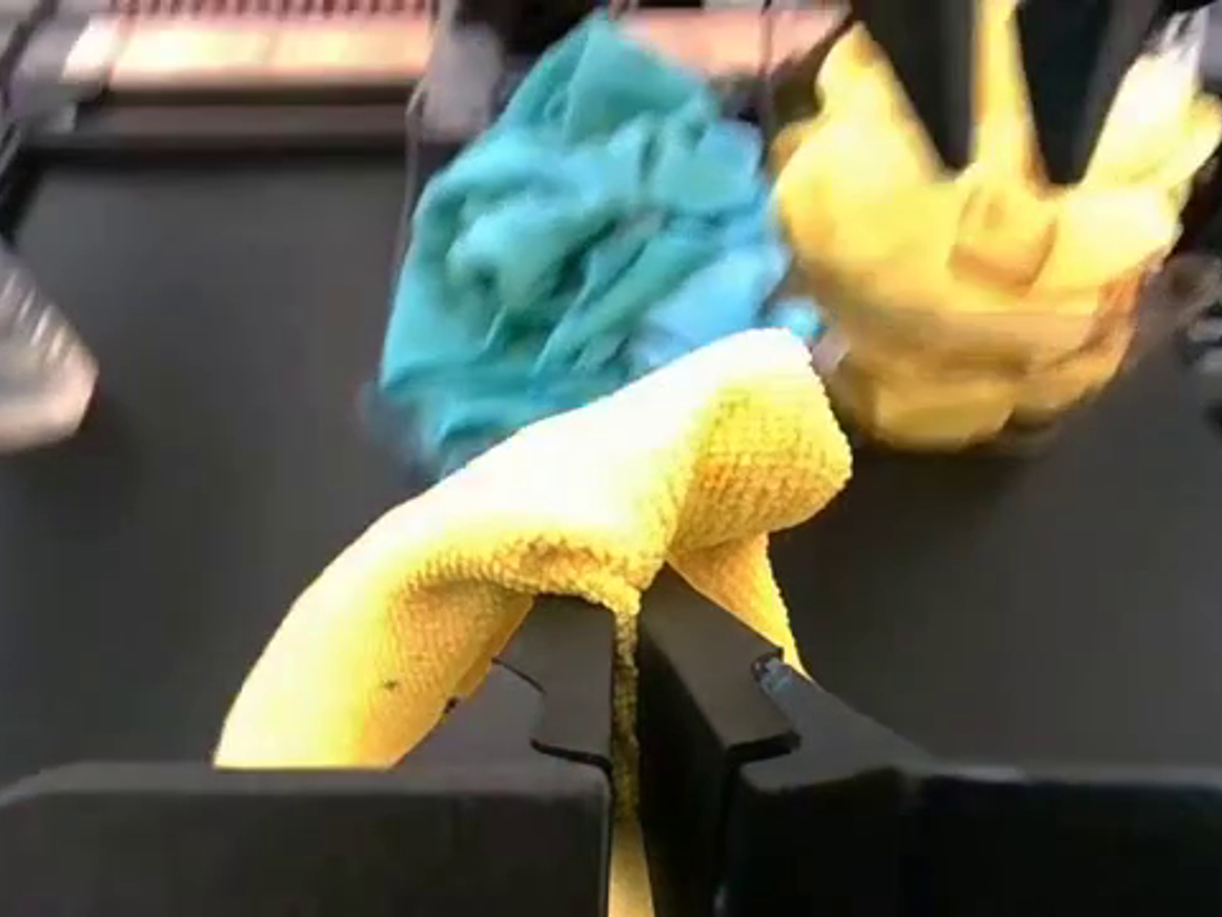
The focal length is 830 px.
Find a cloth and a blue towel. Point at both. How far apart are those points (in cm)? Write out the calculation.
Cloth: pixel (976, 266), depth ≈ 35.5 cm
Blue towel: pixel (596, 253), depth ≈ 32.8 cm
Offset across the image ≈ 16.7 cm
Depth offset = 35.5 - 32.8 = 2.7 cm
Distance = √(offset across the image² + depth offset²) = √(16.7² + 2.7²) = 16.9 cm
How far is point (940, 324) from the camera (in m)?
0.36
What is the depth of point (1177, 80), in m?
0.37
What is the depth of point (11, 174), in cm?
56.1
